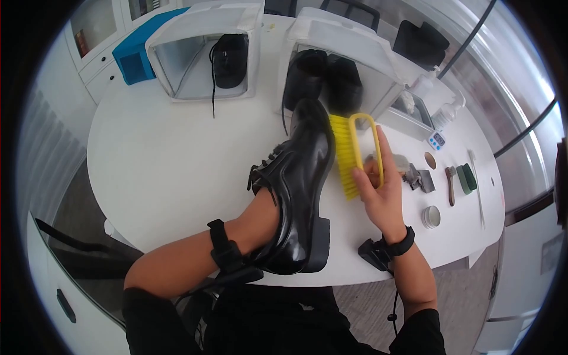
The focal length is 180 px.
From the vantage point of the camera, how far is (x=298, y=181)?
226 mm

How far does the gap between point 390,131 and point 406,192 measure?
18.7 centimetres

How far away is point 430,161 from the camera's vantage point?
0.449 metres

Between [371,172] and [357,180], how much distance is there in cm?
4.9

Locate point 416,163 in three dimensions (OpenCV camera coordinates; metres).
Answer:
(0.356, -0.056, 0.430)

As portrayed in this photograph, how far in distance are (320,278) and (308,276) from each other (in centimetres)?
2.2

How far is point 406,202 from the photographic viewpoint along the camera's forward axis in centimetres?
37.9

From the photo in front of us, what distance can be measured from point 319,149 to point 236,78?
0.302m

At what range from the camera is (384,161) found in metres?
0.249

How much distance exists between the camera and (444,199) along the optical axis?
1.297ft

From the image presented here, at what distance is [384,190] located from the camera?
247mm

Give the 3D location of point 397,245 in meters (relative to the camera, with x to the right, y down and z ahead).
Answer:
(0.175, 0.102, 0.251)

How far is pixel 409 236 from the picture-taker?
0.251m

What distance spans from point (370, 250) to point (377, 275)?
2.84 inches

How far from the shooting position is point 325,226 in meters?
0.245

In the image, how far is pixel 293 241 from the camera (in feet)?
0.764

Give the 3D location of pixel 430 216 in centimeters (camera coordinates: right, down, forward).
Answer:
(34.8, 8.4, 35.5)

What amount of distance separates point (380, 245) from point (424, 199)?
229mm

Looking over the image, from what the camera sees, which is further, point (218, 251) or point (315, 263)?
point (315, 263)
